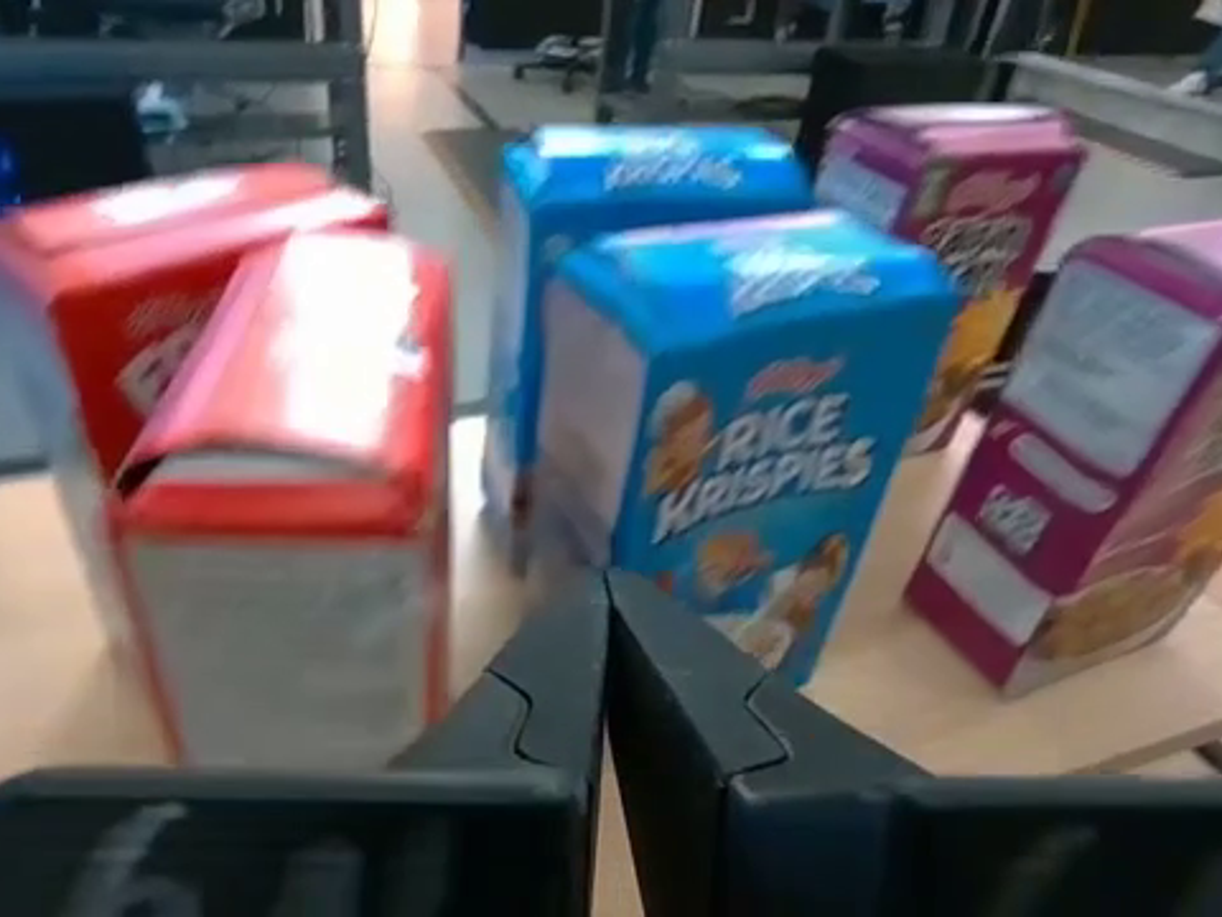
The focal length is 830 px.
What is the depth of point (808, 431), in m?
0.162
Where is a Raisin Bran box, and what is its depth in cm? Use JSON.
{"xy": [1172, 393], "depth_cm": 16.7}
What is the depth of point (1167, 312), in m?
0.165
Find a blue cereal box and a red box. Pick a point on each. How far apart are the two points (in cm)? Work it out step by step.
Blue cereal box: at (747, 332), depth ≈ 13.9 cm
Red box: at (283, 497), depth ≈ 9.5 cm
Gap across the image ≈ 7.0 cm
Depth gap = 13.9 − 9.5 = 4.4 cm
Distance = √(gap across the image² + depth gap²) = √(7.0² + 4.4²) = 8.3 cm
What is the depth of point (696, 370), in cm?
14.0
